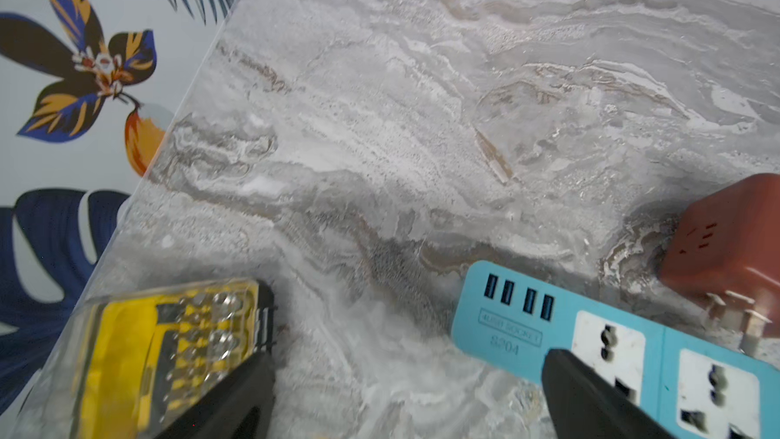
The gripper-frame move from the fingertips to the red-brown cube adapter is 6.3 inches to the right, 0.4 inches up and 2.0 inches forward.
